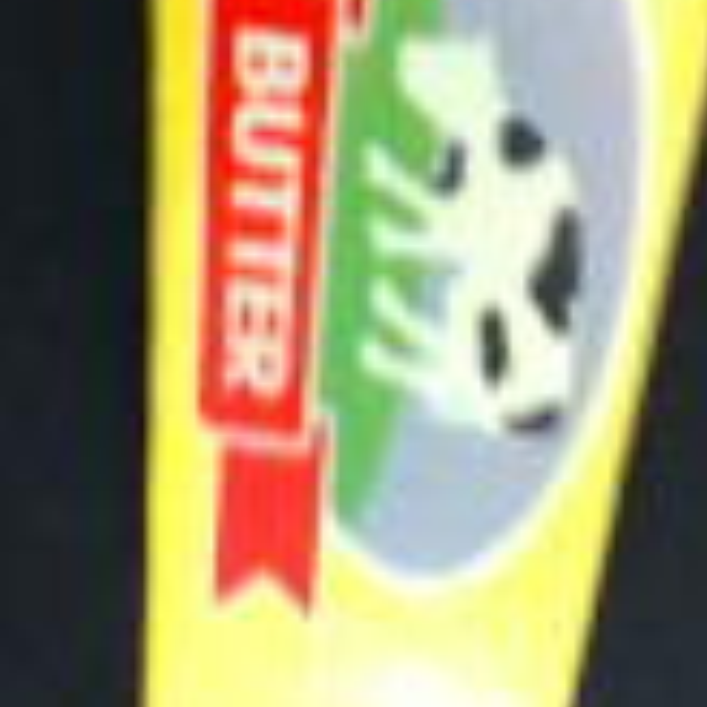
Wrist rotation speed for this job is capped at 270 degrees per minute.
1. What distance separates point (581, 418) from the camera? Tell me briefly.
The depth of point (581, 418) is 77 mm.
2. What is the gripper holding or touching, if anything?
No gripper is visible
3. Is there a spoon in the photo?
No, there isn't.
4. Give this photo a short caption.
Yellow butter package, turned sideways
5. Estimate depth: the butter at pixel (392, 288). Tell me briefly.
Measured from the camera, the butter at pixel (392, 288) is 75 mm away.
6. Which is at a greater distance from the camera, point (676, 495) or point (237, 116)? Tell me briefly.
Between point (676, 495) and point (237, 116), the object deeper in the scene is point (676, 495).
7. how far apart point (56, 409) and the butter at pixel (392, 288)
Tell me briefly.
From point (56, 409) to the butter at pixel (392, 288) it is 35 mm.
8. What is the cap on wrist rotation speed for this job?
The wrist rotation speed is capped at 270 degrees per minute.
